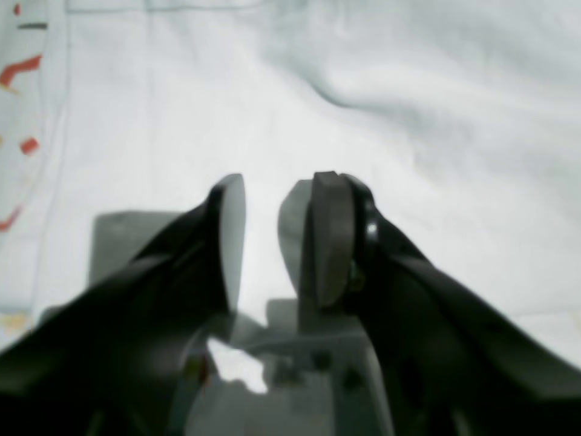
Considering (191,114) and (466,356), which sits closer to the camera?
(466,356)

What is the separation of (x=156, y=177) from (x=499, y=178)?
0.132 meters

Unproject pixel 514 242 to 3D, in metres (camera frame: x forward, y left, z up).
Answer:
(0.121, -0.083, -0.009)

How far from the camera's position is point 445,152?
0.128 metres

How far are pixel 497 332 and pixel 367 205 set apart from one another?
0.041m

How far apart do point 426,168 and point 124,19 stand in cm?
13.9

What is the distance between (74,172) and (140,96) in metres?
0.040

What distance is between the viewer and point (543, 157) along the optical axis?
125 millimetres

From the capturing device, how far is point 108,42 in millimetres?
137

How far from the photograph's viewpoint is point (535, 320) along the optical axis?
115 mm

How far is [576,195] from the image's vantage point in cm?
12.2

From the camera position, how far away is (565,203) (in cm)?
12.2

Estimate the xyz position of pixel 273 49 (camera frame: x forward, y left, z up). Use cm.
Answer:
(13.6, 0.7, 6.9)

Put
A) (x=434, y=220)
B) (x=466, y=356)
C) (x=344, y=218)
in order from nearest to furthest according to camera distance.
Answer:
(x=466, y=356), (x=344, y=218), (x=434, y=220)

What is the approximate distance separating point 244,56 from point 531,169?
12.1cm

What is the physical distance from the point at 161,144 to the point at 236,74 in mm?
42

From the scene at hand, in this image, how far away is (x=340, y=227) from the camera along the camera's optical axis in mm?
87

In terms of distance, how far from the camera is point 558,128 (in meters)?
0.127

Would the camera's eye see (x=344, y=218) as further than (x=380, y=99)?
No

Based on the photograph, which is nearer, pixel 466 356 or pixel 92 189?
pixel 466 356

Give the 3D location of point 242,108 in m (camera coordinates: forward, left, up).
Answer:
(0.135, 0.020, 0.045)

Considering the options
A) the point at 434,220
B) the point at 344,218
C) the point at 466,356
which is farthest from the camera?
the point at 434,220

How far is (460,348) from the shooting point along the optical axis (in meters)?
0.058
